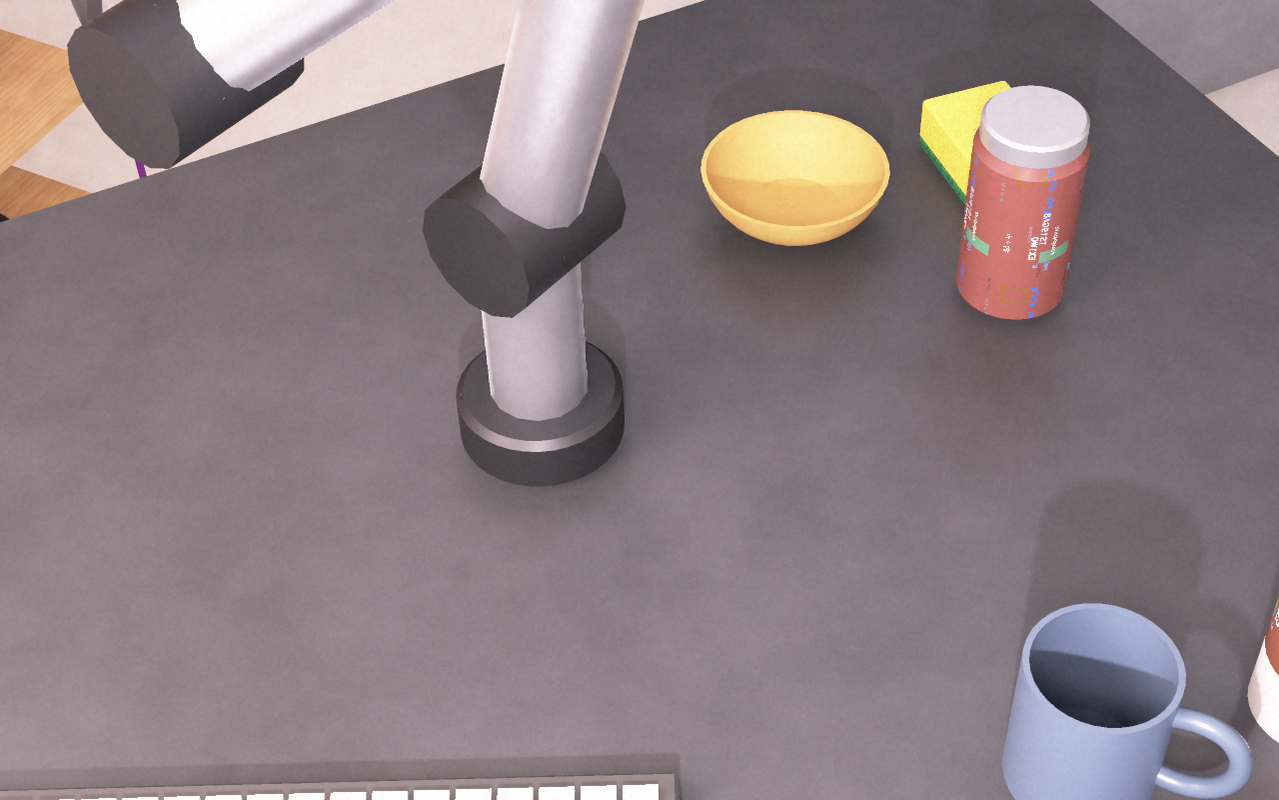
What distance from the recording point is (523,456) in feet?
3.307

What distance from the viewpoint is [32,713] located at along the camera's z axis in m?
0.934

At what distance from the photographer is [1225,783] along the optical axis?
2.782 ft

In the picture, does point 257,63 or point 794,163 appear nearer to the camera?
point 257,63

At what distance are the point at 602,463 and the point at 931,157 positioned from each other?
328 millimetres

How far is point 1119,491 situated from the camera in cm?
101.7

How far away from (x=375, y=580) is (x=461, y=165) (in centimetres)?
33.7

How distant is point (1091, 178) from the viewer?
119.8 centimetres

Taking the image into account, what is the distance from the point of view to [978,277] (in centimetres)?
109.3

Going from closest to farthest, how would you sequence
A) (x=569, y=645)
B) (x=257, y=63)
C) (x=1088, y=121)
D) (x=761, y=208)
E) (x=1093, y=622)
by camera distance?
(x=257, y=63), (x=1093, y=622), (x=569, y=645), (x=1088, y=121), (x=761, y=208)

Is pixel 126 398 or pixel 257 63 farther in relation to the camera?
pixel 126 398

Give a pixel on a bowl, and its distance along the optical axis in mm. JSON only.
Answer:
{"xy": [794, 176], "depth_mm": 1199}

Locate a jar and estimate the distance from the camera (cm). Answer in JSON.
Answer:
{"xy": [1022, 202], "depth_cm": 104.1}

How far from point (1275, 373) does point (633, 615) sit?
39.4cm

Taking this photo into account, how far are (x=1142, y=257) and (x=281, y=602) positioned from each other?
1.779ft

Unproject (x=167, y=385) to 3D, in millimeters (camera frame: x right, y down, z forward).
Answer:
(-267, -8, 1089)

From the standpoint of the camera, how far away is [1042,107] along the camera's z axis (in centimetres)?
104.3

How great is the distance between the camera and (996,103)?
1.046 m

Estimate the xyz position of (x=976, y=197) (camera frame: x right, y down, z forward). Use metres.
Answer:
(0.186, -0.111, 1.062)
